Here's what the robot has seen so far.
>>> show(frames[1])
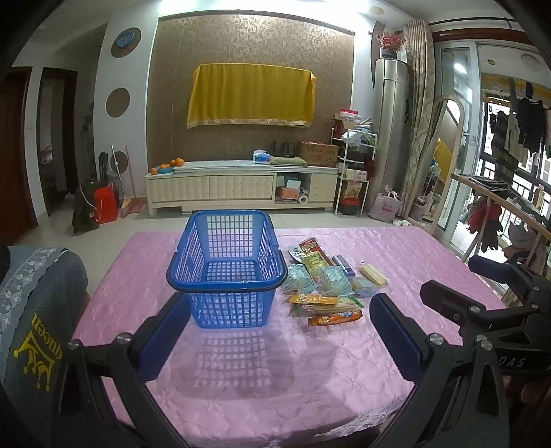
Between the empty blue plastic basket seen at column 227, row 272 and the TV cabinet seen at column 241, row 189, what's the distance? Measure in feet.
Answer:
4.2 feet
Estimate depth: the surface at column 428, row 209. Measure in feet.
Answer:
8.0 feet
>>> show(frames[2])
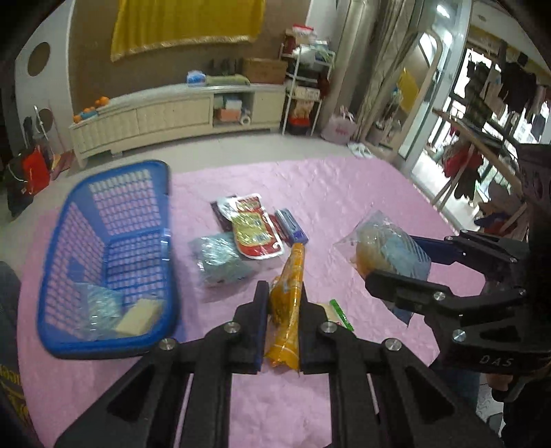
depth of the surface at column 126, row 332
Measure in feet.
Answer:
0.5 feet
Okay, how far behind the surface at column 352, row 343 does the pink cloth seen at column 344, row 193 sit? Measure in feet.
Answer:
1.3 feet
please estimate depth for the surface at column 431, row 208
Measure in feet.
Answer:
1.7 feet
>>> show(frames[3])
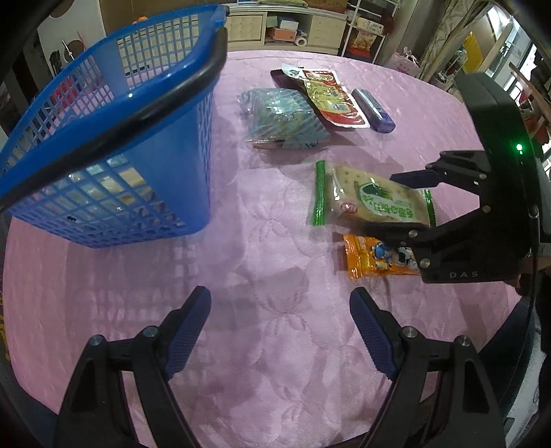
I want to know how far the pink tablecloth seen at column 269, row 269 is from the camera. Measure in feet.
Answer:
0.4 feet
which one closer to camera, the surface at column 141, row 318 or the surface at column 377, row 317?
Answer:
The surface at column 377, row 317
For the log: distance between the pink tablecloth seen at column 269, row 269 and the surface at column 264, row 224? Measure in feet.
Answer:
0.1 feet
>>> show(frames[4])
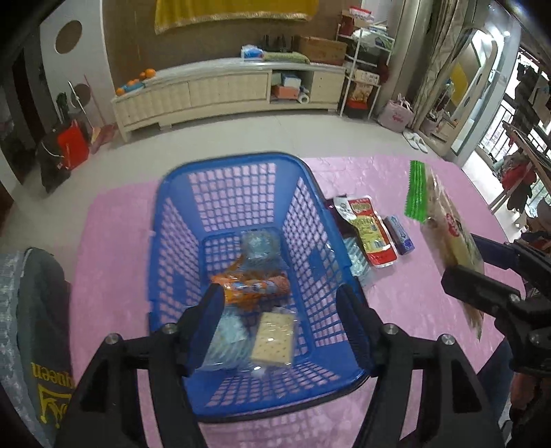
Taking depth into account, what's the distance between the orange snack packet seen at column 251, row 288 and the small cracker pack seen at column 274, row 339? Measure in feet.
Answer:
0.2 feet
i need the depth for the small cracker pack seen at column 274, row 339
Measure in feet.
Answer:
0.6 feet
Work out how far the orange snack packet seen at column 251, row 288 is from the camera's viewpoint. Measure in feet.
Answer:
0.8 feet
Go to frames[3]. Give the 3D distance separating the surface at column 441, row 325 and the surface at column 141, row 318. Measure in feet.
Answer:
0.7 feet
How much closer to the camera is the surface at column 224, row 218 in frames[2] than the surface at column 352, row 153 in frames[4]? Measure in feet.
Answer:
2.7 feet
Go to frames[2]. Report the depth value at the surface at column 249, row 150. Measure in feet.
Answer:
4.4 feet
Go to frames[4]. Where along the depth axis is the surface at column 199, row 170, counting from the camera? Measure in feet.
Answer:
0.7 feet
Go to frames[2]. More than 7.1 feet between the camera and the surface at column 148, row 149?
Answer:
No
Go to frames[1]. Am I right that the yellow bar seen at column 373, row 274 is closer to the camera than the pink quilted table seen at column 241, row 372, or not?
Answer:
No
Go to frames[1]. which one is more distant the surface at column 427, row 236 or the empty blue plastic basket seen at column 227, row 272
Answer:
The surface at column 427, row 236
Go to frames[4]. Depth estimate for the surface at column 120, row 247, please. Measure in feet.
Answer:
0.8 feet
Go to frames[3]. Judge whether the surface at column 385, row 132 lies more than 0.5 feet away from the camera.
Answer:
Yes
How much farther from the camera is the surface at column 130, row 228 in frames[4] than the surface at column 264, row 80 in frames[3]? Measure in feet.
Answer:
0.2 feet
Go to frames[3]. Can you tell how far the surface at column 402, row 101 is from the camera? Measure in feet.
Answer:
0.8 feet
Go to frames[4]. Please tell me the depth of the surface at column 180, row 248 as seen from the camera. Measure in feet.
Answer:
0.8 feet
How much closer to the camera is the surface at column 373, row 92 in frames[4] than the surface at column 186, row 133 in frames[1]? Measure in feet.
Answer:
1.1 feet
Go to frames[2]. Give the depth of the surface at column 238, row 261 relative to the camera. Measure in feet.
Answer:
0.9 feet
